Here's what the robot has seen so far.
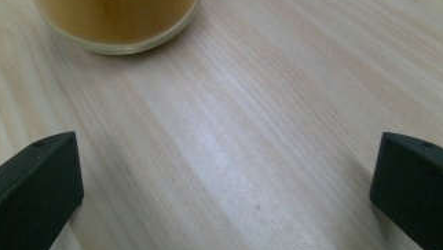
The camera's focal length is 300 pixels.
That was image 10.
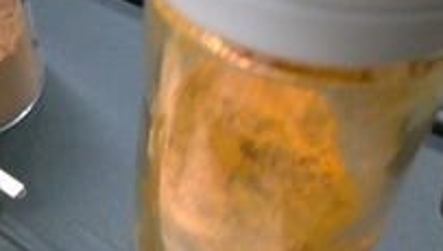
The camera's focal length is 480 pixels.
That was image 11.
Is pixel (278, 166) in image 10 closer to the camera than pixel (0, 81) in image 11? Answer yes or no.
yes
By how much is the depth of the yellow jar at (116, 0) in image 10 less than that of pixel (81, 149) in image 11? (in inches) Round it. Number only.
2
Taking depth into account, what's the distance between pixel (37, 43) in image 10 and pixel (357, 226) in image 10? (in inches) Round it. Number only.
7
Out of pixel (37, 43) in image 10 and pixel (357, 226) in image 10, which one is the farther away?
pixel (37, 43) in image 10
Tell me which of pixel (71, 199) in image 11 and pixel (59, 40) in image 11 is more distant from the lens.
pixel (59, 40) in image 11
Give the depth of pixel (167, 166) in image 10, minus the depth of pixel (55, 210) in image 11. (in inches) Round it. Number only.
-1
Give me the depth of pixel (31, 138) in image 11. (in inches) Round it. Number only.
7
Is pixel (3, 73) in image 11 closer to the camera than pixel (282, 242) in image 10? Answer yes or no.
no
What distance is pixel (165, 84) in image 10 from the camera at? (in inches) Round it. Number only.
6
